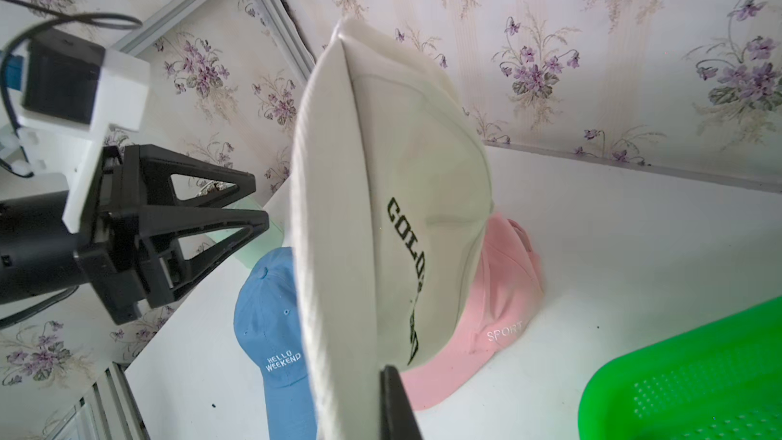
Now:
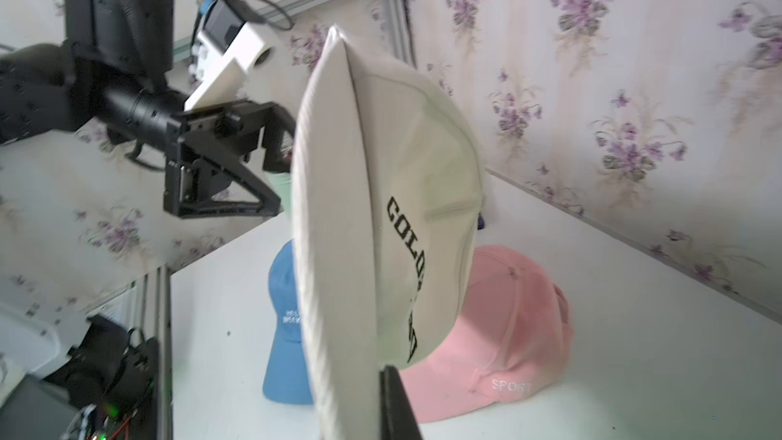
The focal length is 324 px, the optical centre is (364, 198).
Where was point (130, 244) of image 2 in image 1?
[59, 361]
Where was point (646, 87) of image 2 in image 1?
[530, 9]
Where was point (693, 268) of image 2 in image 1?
[612, 157]
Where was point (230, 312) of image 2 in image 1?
[207, 381]
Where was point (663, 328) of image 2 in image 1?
[606, 220]
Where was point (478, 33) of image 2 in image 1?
[363, 0]
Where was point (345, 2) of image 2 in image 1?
[212, 6]
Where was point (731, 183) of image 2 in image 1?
[622, 73]
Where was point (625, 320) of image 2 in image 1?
[575, 226]
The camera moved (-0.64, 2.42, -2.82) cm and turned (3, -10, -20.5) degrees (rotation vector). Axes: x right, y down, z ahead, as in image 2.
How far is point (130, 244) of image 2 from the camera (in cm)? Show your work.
Same point in image 1: (59, 361)
Lens distortion: small, but non-square pixels can throw off triangulation
Depth by eye ~ 72.4 cm
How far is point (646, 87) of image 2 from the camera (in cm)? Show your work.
Same point in image 1: (530, 9)
Lens distortion: small, but non-square pixels can throw off triangulation
Depth by eye ~ 43.1 cm
